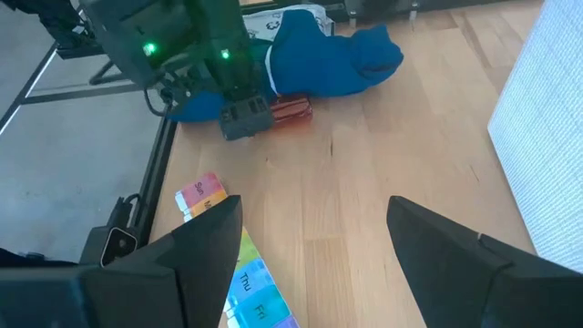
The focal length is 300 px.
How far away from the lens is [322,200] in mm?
355

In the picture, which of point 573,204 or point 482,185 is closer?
point 573,204

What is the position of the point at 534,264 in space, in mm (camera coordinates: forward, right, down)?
(61, 51, 21)

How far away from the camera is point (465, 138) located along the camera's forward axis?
1.240ft

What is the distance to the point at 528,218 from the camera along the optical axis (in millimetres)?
300

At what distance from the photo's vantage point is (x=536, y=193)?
11.23 inches

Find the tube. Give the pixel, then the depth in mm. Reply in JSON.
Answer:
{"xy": [291, 109], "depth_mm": 412}

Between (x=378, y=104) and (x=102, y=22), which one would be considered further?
(x=378, y=104)

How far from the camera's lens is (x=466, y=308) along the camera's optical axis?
0.219 feet

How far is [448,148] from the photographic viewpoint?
37.4 cm

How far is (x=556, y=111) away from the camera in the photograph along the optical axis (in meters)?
0.250

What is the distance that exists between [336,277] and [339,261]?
1.7 centimetres

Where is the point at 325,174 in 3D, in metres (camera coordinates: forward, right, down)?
(0.375, 0.044, 0.015)

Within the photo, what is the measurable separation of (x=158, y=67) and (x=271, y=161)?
19.0 cm

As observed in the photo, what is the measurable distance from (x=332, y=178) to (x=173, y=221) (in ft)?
0.673

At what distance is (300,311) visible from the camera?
292mm

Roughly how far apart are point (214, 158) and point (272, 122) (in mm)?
139

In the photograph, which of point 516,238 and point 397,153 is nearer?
point 516,238
